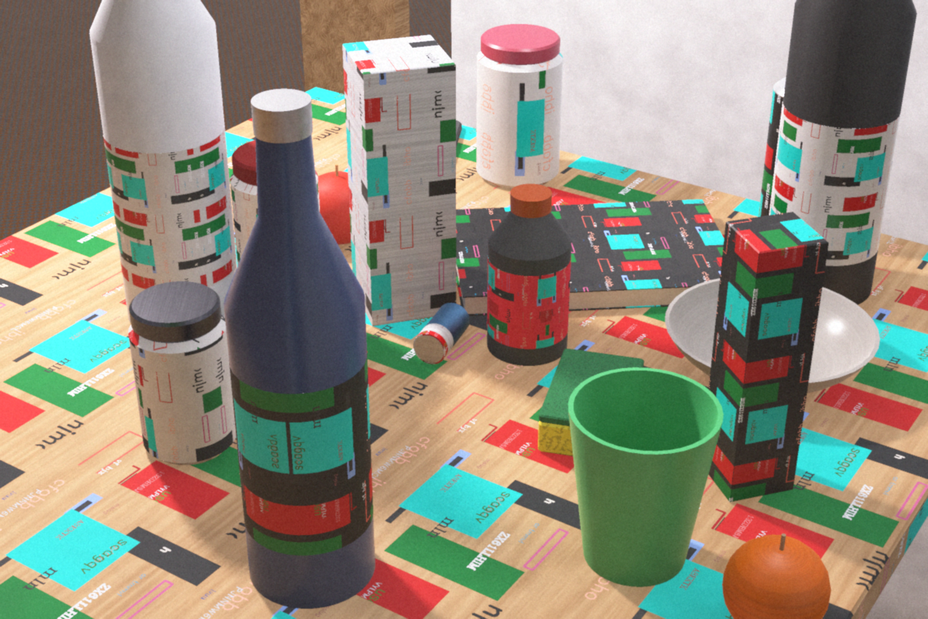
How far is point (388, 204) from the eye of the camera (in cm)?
106.3

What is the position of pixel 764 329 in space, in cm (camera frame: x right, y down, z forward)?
(18.0, 1.2, 85.8)

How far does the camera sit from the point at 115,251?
1.22m

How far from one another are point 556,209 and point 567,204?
5.3 cm

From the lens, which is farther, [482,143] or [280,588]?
[482,143]

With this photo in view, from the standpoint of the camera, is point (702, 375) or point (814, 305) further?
point (702, 375)

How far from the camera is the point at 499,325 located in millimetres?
1055

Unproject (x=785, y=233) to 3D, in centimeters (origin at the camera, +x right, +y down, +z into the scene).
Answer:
(19.1, -4.5, 85.0)

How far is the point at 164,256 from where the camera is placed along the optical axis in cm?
105.8

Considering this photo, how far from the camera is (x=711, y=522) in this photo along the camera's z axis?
0.90 meters

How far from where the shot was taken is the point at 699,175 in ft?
5.44

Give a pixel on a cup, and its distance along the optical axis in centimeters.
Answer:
(639, 485), 80.0 centimeters

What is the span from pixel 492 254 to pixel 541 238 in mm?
39

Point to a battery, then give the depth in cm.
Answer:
[441, 333], 105.6 cm

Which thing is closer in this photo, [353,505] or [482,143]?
[353,505]

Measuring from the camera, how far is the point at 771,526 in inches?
35.40

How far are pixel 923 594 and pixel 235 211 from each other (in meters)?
1.08

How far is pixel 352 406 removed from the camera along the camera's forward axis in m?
0.78

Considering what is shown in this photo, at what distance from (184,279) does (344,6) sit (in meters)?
2.41
